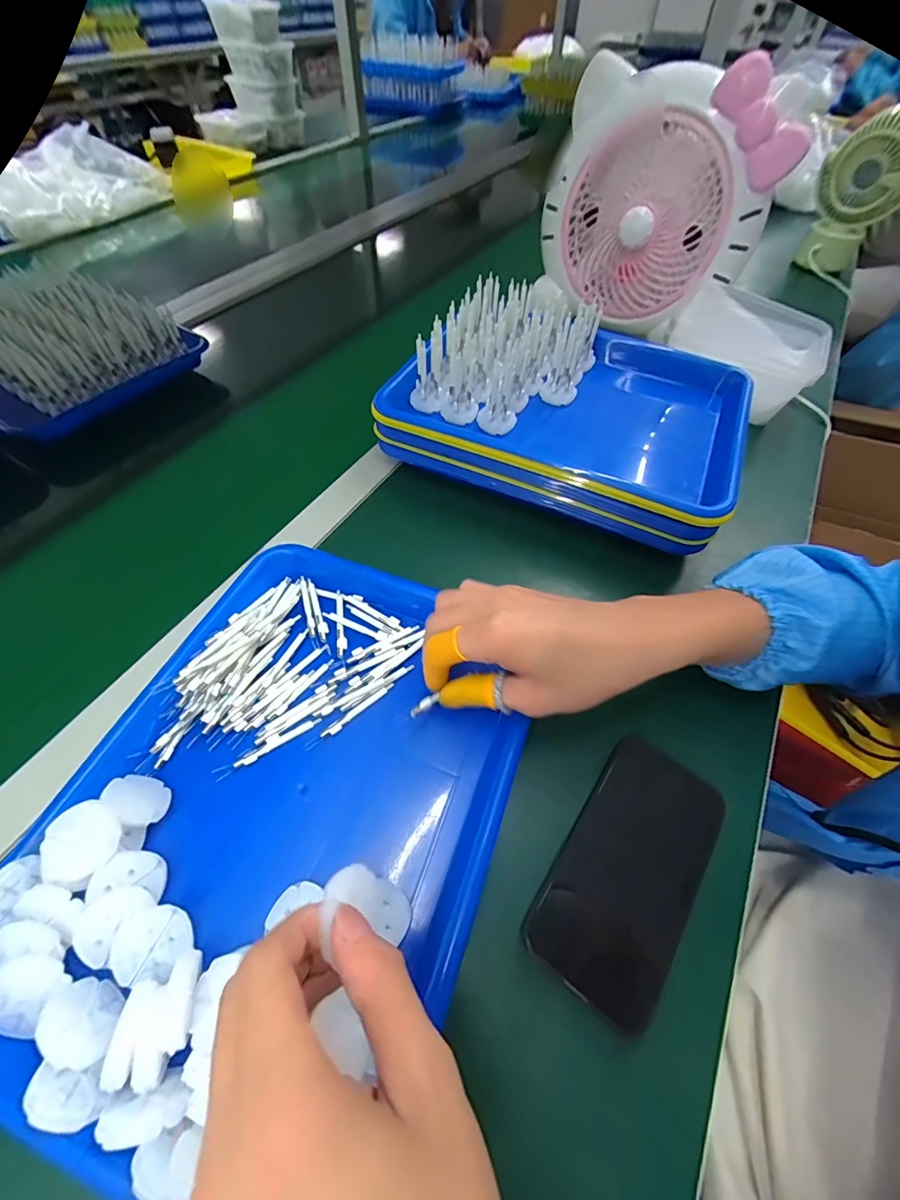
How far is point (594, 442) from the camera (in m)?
0.400
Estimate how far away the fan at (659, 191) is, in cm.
51.2
